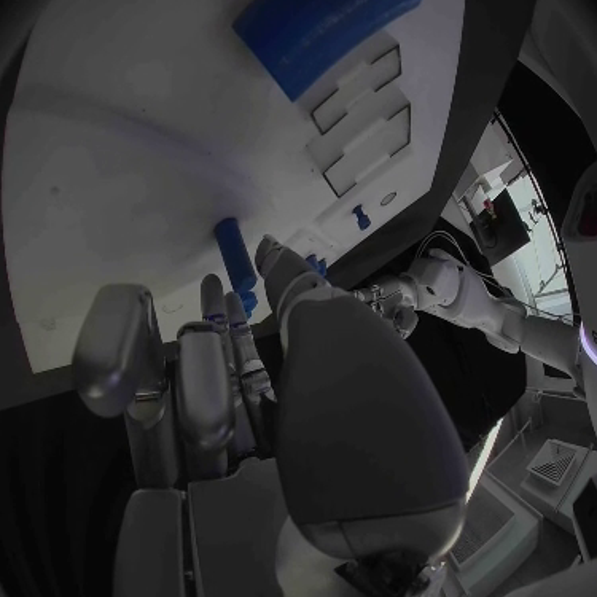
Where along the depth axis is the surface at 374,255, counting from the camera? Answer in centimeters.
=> 50.0
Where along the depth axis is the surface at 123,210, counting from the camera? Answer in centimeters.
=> 7.5
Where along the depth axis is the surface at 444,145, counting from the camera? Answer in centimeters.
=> 19.6
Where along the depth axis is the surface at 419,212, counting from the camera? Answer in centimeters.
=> 38.4
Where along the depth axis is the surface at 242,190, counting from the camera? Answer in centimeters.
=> 11.7
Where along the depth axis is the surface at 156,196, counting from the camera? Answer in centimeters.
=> 8.3
